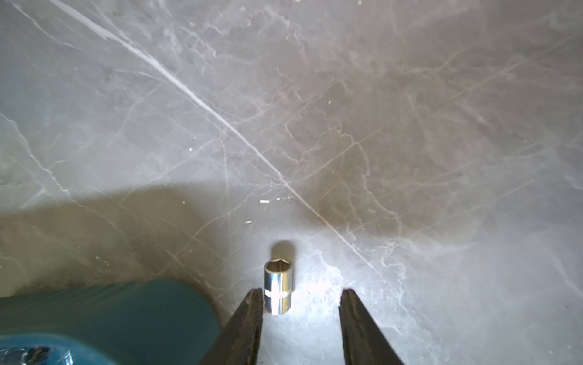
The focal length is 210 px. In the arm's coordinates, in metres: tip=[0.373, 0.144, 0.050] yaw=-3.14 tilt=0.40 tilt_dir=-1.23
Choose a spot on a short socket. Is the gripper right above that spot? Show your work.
Short socket: pixel (278, 278)
Spot straight below the gripper: (305, 259)
Offset right in the picture ≈ -0.016 m
Offset up in the picture ≈ -0.008 m
Picture right, in the arm's axes = (cos(yaw), sin(yaw)) = (cos(-3.14), sin(-3.14)) = (-1.000, -0.002)
Picture up, in the arm's axes = (-sin(yaw), cos(yaw)) = (0.002, -1.000)
Move = offset right × picture right + offset up × picture up = -0.016 × (-1.000, -0.002) + (-0.008) × (0.002, -1.000) = (0.016, 0.008) m
Goal = tip + move = (0.373, 0.144) + (0.016, 0.008) = (0.389, 0.152) m
Distance to move = √(0.016² + 0.008²) = 0.018 m
Lined up (within 0.02 m)? 0.018 < 0.02, so yes
